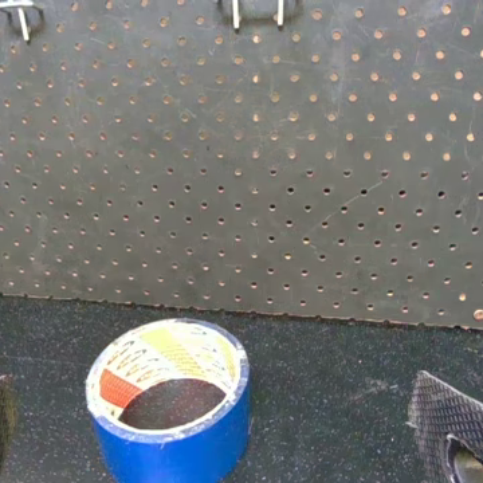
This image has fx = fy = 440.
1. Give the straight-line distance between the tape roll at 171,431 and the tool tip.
approx. 5.1 inches
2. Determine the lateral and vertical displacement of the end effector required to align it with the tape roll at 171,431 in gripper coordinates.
left: 0.9 inches, down: 4.2 inches
